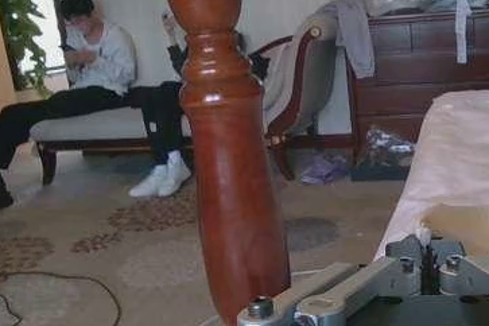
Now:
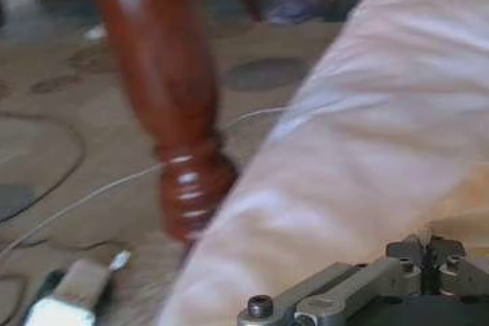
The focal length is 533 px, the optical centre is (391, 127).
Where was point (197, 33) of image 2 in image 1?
[277, 233]
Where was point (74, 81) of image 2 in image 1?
[114, 240]
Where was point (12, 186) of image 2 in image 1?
out of view
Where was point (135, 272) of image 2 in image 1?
out of view
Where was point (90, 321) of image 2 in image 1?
out of view
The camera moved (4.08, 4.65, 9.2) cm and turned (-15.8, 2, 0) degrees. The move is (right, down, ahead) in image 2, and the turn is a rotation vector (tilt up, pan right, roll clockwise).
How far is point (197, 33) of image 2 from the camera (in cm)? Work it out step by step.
Match in image 1: (277, 233)
Lens distortion: small
Corrected for the turn = (277, 233) rotated by (15.8, -2, 0) degrees = (259, 85)
Parallax in x = 259 − 197 = 62 px
Pixels from centre = 259 − 391 = -132 px
Depth = (focal length × move right − pixels from centre × move ahead) / parallax = (533 × 4.08 − (-132) × 9.2) / 62 = (2174.64 − (-1214.4)) / 62 = 3389.04 / 62 = 54.7 cm
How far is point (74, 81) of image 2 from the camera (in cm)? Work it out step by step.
Match in image 1: (114, 240)
Lens distortion: small
Corrected for the turn = (114, 240) rotated by (15.8, -2, 0) degrees = (96, 92)
Parallax in x = 96 − 74 = 22 px
Pixels from centre = 96 − 391 = -295 px
Depth = (focal length × move right − pixels from centre × move ahead) / parallax = (533 × 4.08 − (-295) × 9.2) / 22 = (2174.64 − (-2714)) / 22 = 4888.64 / 22 = 222.2 cm
